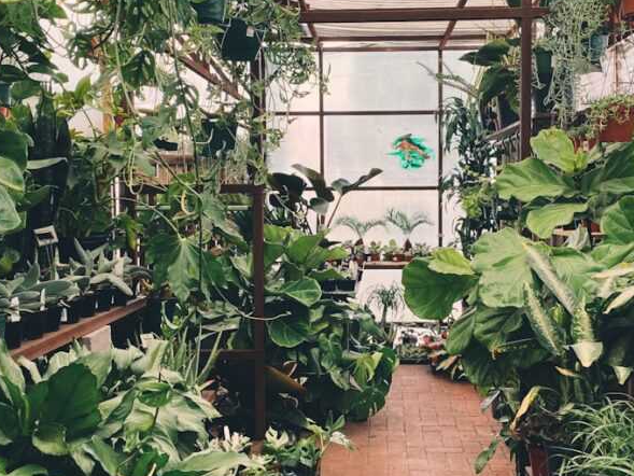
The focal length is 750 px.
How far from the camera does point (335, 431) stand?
3597 mm

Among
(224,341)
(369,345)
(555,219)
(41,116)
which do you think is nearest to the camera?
(41,116)

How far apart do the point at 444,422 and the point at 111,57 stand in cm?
374

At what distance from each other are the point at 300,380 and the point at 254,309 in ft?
2.74

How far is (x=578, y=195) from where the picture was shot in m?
3.35

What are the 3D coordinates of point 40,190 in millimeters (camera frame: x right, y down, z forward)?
(-806, -140, 2228)

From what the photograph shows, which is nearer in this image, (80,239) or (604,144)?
(80,239)

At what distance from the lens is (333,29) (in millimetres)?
7457

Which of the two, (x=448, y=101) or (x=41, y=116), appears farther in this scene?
(x=448, y=101)

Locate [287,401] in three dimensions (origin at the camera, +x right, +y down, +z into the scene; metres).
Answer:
(-0.15, 0.85, 3.91)

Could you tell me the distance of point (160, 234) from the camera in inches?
120

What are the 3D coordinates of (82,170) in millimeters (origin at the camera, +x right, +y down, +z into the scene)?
(-863, -248, 2804)

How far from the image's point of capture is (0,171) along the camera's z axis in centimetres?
149

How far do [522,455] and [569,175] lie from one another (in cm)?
129

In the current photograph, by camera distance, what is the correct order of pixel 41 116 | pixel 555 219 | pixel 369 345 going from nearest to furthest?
pixel 41 116
pixel 555 219
pixel 369 345

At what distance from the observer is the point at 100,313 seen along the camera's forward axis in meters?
2.83

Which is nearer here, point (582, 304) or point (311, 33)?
point (582, 304)

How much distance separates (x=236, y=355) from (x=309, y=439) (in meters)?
0.53

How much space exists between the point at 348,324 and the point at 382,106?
4.23 metres

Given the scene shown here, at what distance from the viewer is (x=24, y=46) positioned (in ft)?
6.75

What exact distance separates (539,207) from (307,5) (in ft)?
10.2

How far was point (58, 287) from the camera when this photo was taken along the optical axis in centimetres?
231

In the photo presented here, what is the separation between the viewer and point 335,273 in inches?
167
